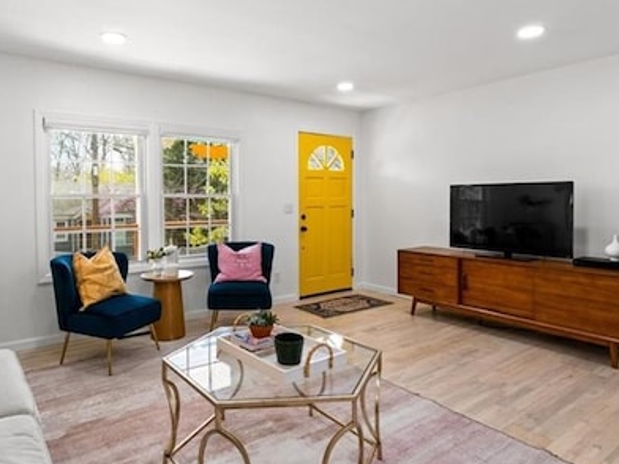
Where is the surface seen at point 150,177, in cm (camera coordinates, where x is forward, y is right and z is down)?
(417, -154, -53)

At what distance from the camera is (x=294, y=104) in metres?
5.28

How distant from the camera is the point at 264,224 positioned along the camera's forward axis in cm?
508

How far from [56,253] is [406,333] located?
317 centimetres

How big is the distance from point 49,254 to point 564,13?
13.8 feet

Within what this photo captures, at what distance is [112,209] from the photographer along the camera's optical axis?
4.04m

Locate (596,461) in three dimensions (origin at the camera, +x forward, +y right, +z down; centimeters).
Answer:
(232, 130, 105)

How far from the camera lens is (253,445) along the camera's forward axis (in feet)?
7.48

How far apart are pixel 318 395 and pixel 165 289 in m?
2.37

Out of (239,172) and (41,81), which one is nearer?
(41,81)

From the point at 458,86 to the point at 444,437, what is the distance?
3.59 meters

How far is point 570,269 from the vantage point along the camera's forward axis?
12.2 ft

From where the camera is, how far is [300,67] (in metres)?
3.94

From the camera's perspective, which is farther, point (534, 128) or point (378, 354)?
point (534, 128)

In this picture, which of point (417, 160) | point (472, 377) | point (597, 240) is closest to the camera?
point (472, 377)

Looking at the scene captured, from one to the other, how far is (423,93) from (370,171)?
1255 mm

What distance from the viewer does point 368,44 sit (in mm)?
3451

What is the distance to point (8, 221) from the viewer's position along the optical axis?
3414 millimetres

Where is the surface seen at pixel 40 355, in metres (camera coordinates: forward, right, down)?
(3.41, -2.13, 0.97)

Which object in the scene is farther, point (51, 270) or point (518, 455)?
point (51, 270)

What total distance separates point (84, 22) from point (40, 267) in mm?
2022

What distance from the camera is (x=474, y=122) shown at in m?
4.86

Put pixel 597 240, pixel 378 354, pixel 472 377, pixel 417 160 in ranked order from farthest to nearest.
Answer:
pixel 417 160 → pixel 597 240 → pixel 472 377 → pixel 378 354
